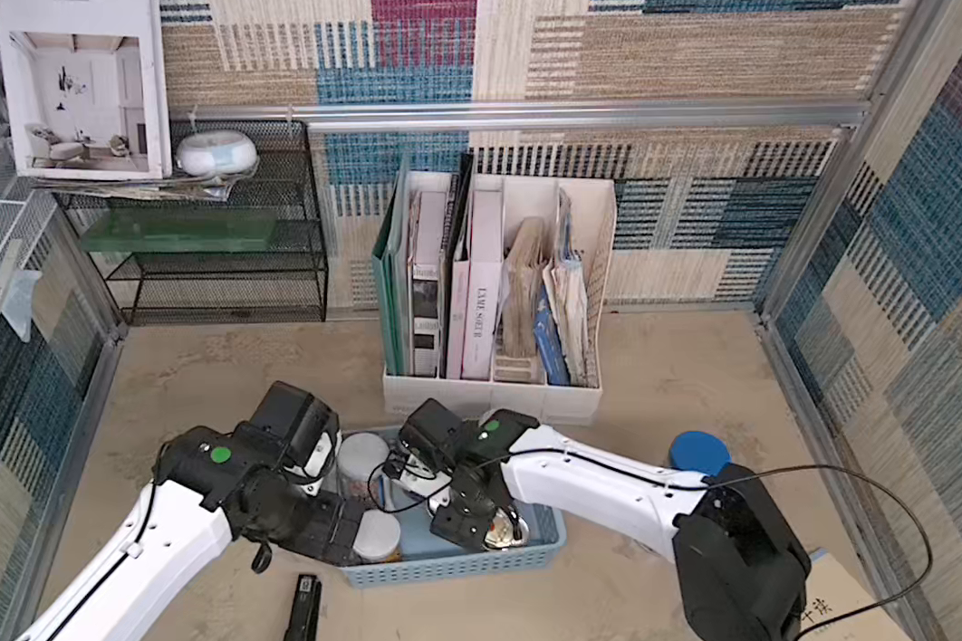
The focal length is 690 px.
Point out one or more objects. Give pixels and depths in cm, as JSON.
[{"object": "black wire shelf", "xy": [233, 230], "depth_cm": 104.8}, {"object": "pink book", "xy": [476, 303], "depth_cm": 97.7}, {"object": "green folder", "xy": [390, 255], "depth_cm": 86.7}, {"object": "white round device", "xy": [210, 153], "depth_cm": 87.6}, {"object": "green tray on shelf", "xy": [208, 230], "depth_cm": 104.1}, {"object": "Inedia white magazine", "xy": [79, 4], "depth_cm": 77.4}]
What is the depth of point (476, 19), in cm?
87.4
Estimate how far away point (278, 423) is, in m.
0.598
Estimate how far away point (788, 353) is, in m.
1.217
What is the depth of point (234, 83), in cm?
93.4
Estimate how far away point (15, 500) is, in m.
0.972
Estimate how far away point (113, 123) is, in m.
0.810
